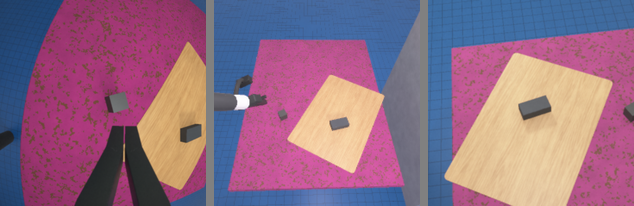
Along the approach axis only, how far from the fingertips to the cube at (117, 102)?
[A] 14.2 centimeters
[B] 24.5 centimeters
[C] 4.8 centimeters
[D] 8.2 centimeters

[A] 14.2 centimeters

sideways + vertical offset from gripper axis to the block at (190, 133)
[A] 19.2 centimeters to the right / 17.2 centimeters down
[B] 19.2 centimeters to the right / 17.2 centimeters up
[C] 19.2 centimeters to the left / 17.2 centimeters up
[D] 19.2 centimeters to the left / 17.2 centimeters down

[A] 19.2 centimeters to the right / 17.2 centimeters down

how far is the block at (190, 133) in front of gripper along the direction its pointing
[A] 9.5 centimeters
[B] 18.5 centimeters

[B] 18.5 centimeters

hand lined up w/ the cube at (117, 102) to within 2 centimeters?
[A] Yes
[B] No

[B] No

